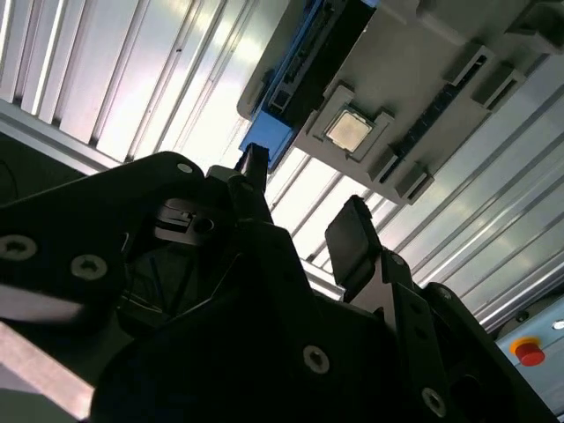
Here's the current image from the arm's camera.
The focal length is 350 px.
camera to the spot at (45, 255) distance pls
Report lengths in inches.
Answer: 2.6 in.
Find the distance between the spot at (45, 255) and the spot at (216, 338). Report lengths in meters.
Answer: 0.036 m.
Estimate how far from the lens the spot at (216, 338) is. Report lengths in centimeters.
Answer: 7.1 cm.
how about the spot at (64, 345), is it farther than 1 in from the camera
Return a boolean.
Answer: True
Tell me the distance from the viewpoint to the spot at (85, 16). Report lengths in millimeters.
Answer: 306 mm.
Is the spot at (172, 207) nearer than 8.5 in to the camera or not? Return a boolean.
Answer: True
